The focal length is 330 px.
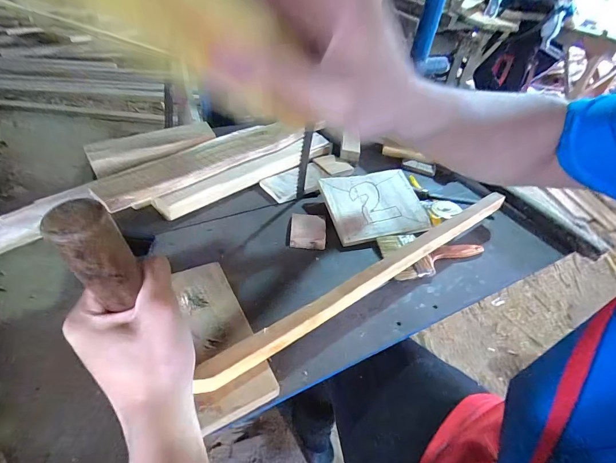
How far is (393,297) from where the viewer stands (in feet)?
1.626

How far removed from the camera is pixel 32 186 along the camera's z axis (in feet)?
5.652

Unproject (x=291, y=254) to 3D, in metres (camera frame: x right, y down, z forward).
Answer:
(-0.026, 0.038, 0.537)

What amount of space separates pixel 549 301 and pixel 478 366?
581 mm

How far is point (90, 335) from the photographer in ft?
0.697

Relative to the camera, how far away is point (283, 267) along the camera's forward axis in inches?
20.40

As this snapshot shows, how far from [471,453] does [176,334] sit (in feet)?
1.034

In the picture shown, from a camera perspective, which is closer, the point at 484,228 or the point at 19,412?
the point at 484,228

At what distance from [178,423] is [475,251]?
0.534 m

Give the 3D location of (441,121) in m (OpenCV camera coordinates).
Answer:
(0.089, -0.074, 0.223)

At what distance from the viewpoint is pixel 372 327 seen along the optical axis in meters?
0.457

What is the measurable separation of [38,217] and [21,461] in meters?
0.810

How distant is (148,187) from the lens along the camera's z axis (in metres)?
0.545

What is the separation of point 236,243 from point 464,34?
187.5 centimetres

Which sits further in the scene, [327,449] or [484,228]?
[327,449]

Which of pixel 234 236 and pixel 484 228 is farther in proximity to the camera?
pixel 484 228

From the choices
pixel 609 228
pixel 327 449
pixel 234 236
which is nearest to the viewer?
pixel 234 236

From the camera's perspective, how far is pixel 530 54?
7.048 feet

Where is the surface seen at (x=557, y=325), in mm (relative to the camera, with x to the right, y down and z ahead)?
(1080, 408, 1439)

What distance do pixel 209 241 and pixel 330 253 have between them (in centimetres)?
19.6

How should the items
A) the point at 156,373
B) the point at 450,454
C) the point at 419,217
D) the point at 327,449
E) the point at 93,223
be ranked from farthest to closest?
the point at 327,449 → the point at 419,217 → the point at 450,454 → the point at 156,373 → the point at 93,223

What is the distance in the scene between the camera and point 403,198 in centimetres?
62.2

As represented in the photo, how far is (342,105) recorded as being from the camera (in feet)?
0.526
